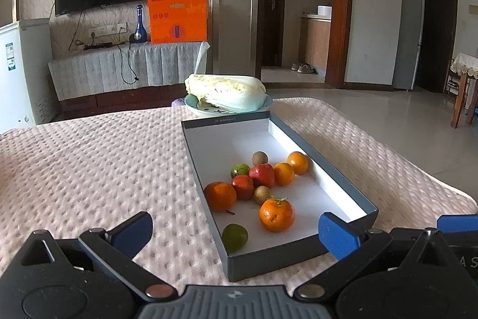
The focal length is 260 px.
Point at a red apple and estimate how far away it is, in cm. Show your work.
Pixel: (262, 173)
Endpoints: (249, 176), (274, 176)
Apparent size = 274 - 249 = 25 px
Physical size ~ 3.3 cm
Depth = focal length * physical size / apparent size = 260 * 3.3 / 25 = 34.3 cm
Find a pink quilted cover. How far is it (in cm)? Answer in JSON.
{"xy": [67, 178], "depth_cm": 36.2}
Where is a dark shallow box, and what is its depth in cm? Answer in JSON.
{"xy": [216, 142], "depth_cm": 46.5}
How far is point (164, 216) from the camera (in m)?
0.30
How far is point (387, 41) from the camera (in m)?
2.44
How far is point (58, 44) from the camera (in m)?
1.72
